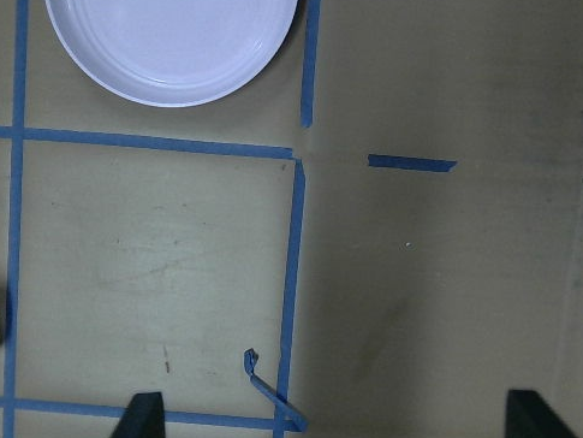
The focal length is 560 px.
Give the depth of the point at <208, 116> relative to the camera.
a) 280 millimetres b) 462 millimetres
b
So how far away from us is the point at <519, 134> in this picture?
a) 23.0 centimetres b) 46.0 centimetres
b
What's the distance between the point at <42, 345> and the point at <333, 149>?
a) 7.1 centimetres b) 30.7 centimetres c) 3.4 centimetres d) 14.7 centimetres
b
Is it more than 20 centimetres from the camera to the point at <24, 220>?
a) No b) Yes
b
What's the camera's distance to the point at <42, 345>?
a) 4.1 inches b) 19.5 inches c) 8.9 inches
b
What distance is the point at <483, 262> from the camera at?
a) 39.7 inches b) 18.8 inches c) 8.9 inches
b
